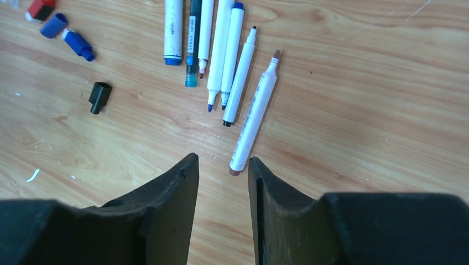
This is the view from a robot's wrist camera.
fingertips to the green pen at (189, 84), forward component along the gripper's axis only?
8.6 centimetres in the pointing direction.
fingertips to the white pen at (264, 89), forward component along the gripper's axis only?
6.6 centimetres in the pointing direction.
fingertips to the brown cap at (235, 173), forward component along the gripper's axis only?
2.5 centimetres in the pointing direction.
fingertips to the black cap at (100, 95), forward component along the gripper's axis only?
9.8 centimetres in the pointing direction.
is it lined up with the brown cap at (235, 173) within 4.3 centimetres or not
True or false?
false
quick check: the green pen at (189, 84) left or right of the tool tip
Easy: left.
